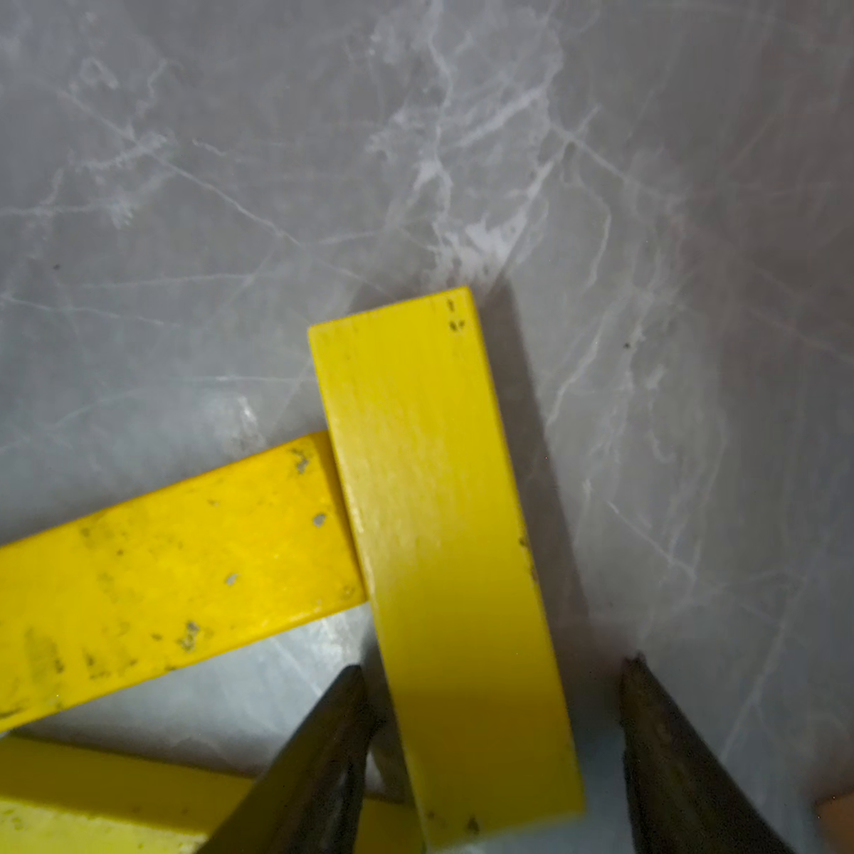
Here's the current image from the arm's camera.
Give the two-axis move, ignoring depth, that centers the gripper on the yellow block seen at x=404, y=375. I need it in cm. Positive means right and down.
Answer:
-1.7, -5.6
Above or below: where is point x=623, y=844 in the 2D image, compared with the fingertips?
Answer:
below
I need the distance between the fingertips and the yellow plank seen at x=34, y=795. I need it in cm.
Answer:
9.0
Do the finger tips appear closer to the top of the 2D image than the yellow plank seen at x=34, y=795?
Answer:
yes
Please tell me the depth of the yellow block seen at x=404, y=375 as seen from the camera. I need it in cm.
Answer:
8.4
